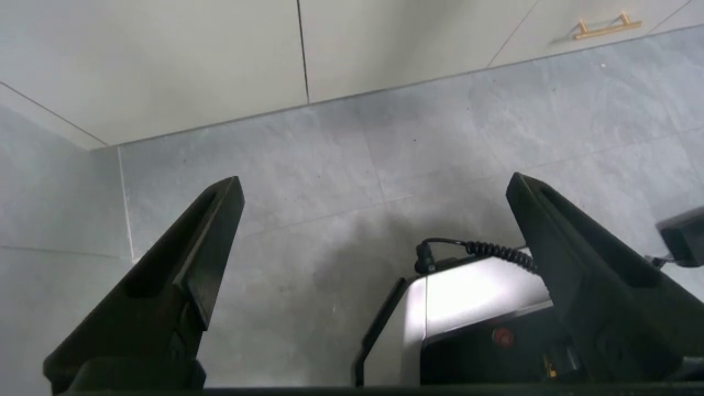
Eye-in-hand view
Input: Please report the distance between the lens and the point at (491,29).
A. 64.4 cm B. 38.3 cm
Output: A
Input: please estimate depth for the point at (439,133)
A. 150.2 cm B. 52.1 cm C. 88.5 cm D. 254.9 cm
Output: C
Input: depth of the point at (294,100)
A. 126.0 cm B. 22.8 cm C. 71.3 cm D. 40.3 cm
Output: C
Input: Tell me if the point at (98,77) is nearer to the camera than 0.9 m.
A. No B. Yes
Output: B
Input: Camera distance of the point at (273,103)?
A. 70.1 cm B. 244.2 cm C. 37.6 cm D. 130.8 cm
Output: A
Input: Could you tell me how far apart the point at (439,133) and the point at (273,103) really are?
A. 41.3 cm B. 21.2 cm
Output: A
